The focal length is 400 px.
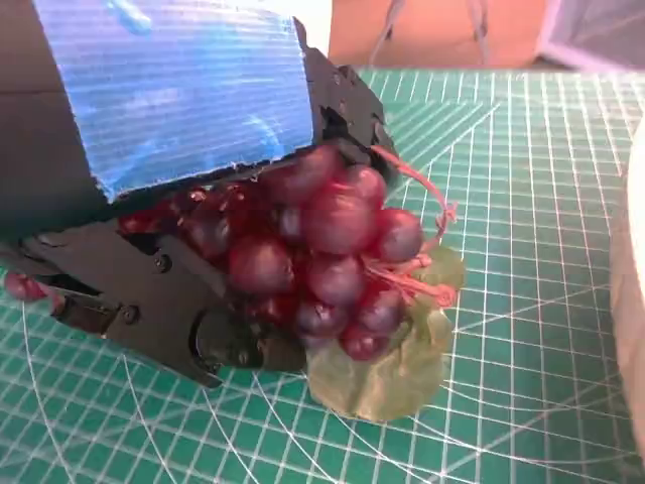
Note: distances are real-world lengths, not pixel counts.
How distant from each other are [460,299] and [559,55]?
7.151ft

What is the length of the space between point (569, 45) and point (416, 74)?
203.4 centimetres

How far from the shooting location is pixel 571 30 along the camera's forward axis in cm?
179.3

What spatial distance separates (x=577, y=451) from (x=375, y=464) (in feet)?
0.196

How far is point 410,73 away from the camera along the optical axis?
10.89 inches

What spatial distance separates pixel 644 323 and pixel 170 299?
0.103 m

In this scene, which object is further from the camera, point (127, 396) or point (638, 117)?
point (638, 117)

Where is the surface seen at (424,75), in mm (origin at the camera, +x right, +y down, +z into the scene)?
(72, -117, 272)

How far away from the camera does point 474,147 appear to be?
215mm

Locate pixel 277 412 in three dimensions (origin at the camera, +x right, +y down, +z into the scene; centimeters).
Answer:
(-1.5, 5.7, 13.4)

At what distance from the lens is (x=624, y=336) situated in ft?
0.329

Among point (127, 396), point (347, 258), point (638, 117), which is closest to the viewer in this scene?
point (347, 258)

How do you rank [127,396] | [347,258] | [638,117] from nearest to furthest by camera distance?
[347,258], [127,396], [638,117]

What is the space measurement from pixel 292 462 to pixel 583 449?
0.087m

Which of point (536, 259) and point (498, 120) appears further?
point (498, 120)

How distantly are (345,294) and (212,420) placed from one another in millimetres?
71

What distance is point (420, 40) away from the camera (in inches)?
81.43

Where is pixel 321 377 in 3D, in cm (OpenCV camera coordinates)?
(0.0, 4.0, 11.8)

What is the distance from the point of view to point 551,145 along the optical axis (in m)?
0.209

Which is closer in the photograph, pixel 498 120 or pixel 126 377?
pixel 126 377

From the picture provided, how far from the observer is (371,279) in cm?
11.0

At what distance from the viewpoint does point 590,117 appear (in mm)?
221

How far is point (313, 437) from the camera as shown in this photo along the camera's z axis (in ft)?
0.418
